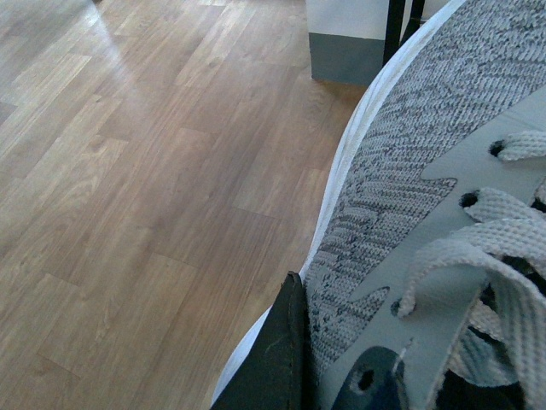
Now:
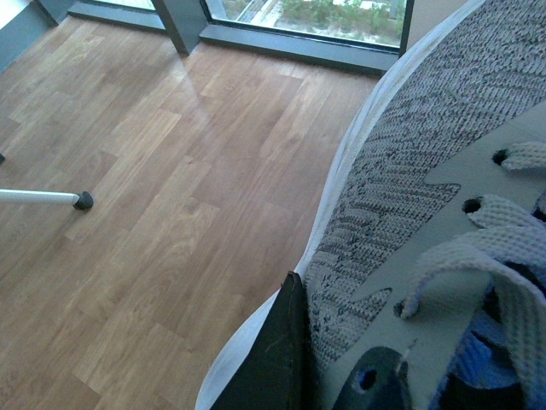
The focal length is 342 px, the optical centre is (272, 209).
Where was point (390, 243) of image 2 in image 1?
on the gripper
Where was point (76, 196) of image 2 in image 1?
hidden
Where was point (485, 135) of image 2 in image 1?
moved
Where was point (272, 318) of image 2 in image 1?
on the gripper
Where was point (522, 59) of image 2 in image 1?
moved
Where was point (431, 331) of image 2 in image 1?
on the gripper
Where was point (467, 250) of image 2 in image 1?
on the gripper
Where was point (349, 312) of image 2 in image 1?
on the gripper
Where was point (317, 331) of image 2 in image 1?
on the gripper
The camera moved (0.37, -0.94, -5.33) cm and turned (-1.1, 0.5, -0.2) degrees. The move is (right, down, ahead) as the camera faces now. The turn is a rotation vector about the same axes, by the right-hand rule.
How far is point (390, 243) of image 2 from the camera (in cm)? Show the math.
In image 1: it moves with the camera, so can't triangulate
Depth ≈ 7.6 cm
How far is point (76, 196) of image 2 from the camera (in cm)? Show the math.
In image 1: hidden, so can't triangulate
Depth ≈ 93.7 cm
